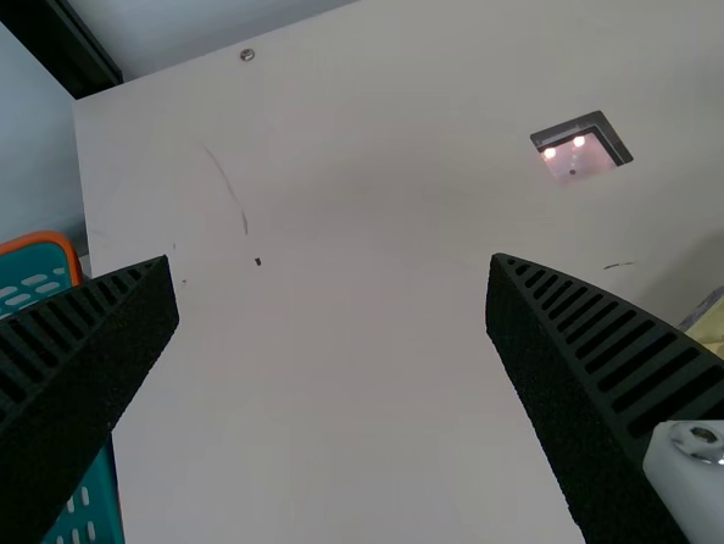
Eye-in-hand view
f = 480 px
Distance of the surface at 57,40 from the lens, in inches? Close to 15.0 in.
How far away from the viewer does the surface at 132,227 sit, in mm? The surface at 132,227 sits about 377 mm away.
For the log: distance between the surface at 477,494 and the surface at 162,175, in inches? Around 13.1 in.
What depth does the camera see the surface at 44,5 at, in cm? Close to 35.5 cm.
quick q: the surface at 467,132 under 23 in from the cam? yes
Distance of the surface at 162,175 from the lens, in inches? Roughly 15.4 in from the viewpoint.
